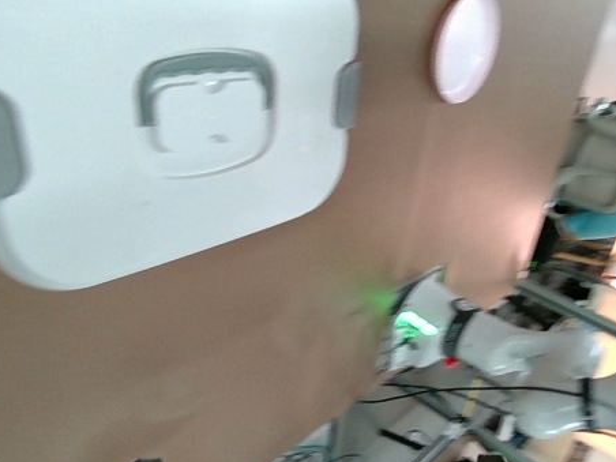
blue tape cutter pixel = no blue tape cutter visible
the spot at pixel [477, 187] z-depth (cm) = 118.5
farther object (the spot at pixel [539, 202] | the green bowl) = not visible
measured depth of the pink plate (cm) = 90.6
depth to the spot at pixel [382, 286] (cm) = 103.9
